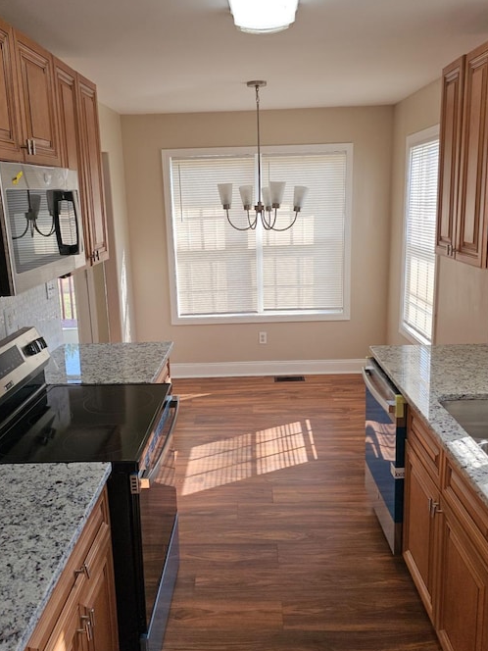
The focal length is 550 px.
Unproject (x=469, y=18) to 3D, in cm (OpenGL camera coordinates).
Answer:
(99, 135, -237)

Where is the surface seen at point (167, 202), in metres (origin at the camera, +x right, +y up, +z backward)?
(-0.73, 1.17, -5.14)

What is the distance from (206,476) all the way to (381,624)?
151cm

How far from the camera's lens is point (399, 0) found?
213 cm

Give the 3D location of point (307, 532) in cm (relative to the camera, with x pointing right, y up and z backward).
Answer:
(34, -111, -295)

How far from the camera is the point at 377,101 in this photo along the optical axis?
465cm

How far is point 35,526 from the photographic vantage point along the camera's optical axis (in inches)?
56.5

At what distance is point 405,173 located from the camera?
4625mm

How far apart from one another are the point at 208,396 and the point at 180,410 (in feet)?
1.22

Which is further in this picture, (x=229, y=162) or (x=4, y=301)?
(x=229, y=162)

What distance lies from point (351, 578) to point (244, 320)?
10.2ft

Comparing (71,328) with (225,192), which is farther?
(71,328)

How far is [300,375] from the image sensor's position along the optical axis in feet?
17.9

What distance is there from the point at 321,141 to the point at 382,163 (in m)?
0.60

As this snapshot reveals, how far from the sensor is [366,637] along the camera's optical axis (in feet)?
7.38

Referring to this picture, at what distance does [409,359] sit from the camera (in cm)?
282

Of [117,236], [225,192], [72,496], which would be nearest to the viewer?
[72,496]

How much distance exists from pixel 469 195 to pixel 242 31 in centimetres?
124

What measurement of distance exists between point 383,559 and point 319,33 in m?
2.55

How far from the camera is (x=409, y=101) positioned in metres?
4.44

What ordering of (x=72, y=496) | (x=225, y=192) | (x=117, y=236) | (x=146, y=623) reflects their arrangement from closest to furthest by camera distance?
(x=72, y=496), (x=146, y=623), (x=225, y=192), (x=117, y=236)

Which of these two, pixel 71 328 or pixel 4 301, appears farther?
pixel 71 328

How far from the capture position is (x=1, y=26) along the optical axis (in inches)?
71.1
